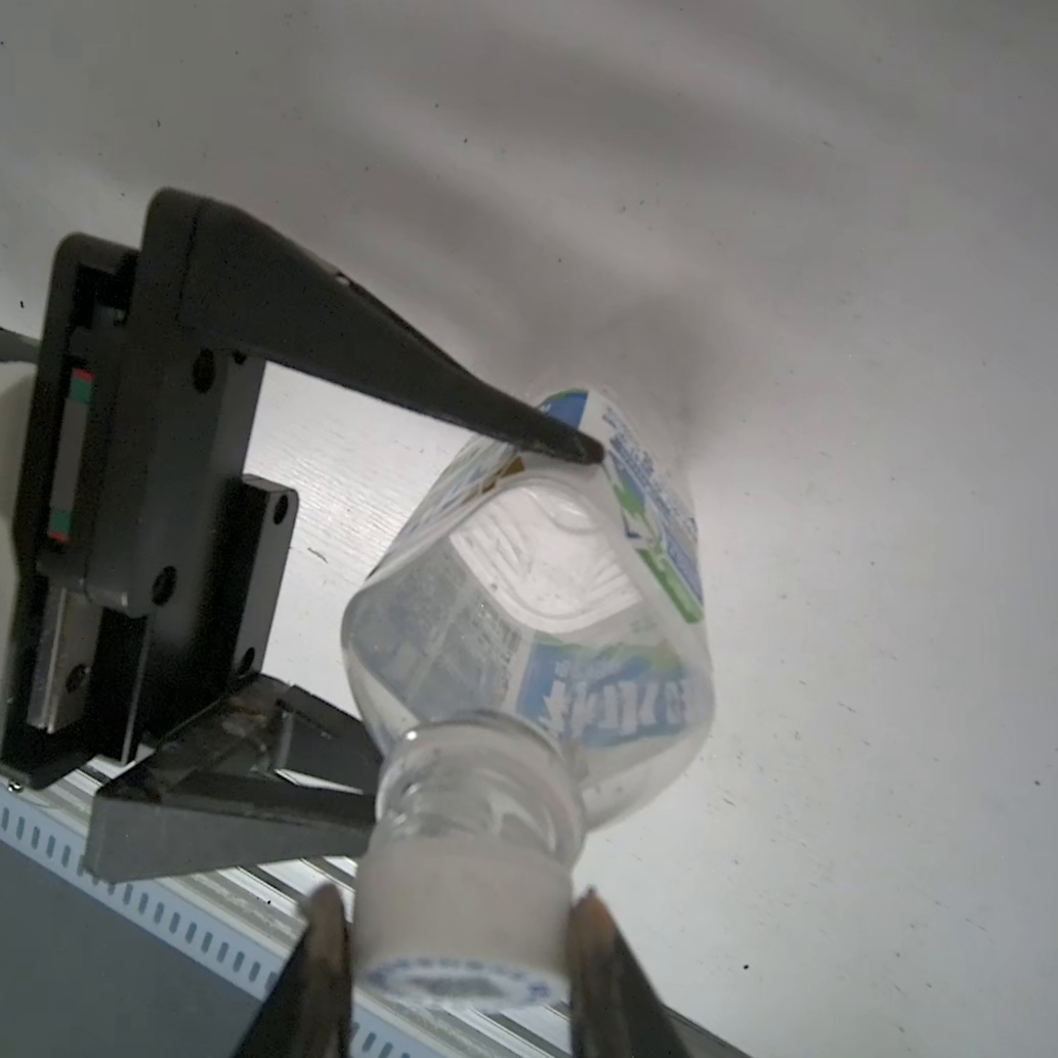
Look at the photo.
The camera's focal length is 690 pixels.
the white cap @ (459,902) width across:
0.026m
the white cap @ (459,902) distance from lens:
0.081m
